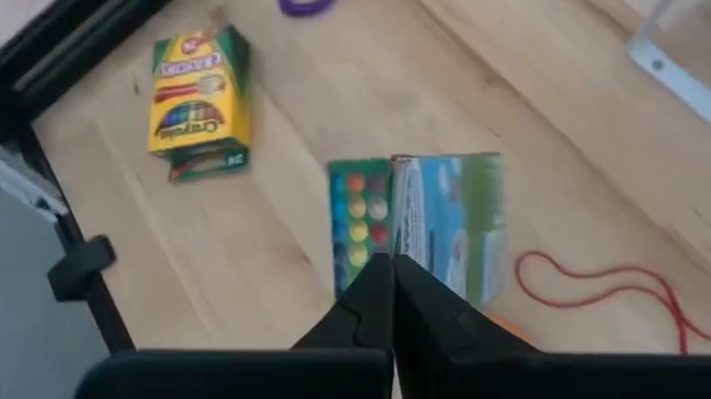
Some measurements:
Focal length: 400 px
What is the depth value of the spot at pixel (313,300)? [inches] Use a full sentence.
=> From the lens, the spot at pixel (313,300) is about 11.0 in away.
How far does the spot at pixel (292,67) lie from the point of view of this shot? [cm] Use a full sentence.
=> From the viewpoint of this photo, the spot at pixel (292,67) is 32.4 cm away.
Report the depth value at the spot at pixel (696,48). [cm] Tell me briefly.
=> The spot at pixel (696,48) sits 25.3 cm from the camera.
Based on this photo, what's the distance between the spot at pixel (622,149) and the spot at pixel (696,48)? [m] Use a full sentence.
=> The Euclidean distance from the spot at pixel (622,149) to the spot at pixel (696,48) measures 0.081 m.
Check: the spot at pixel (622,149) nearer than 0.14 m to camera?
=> No
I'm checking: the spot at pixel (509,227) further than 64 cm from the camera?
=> No
